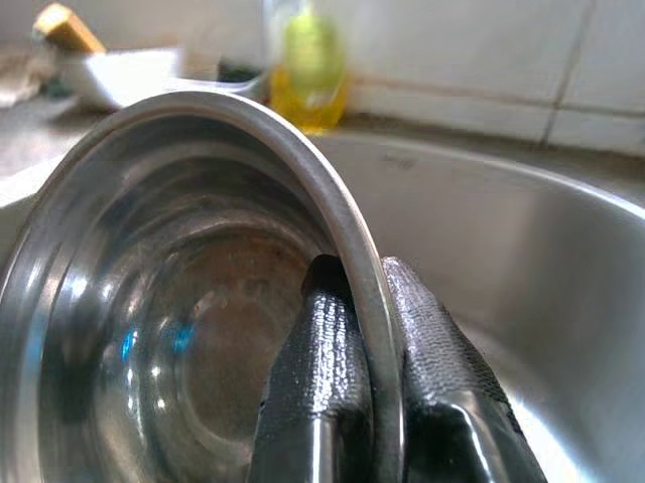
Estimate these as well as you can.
Input: Say which is nearer to the lens: the surface at column 537, row 145 or the surface at column 84, row 277. Use a full sentence.
Output: Between the surface at column 84, row 277 and the surface at column 537, row 145, the nearer to the camera turns out to be the surface at column 84, row 277.
Input: how far behind the surface at column 340, row 304, depth-wise, is the surface at column 477, row 305? Use a full sentence.
Output: The depth offset of the surface at column 477, row 305 relative to the surface at column 340, row 304 is 300 mm.
Input: Need depth of the surface at column 128, row 207 from the camera. Use a full sentence.
Output: The surface at column 128, row 207 appears at a camera distance of 136 mm.
